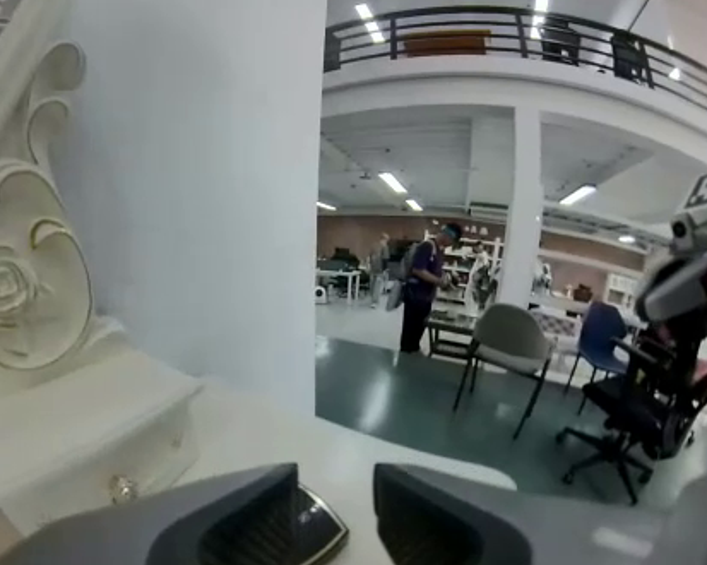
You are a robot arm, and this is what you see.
pixel (192, 331) range from camera:
36 centimeters
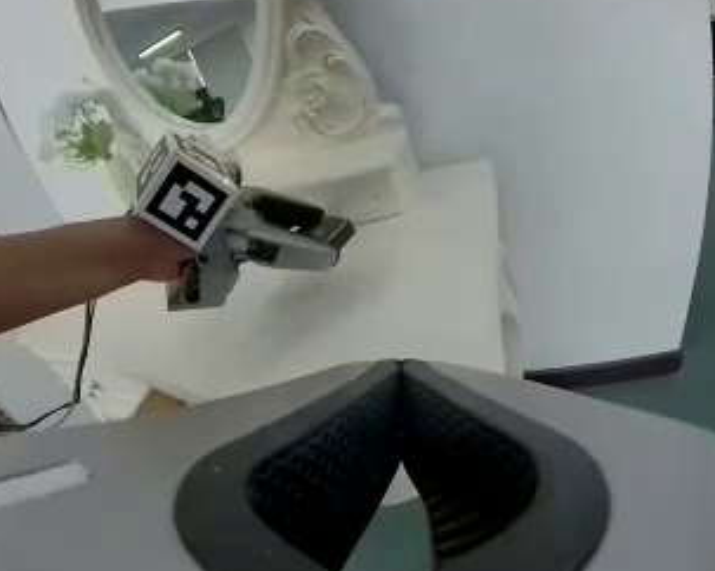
pixel (510, 12) range from camera:
39 centimeters
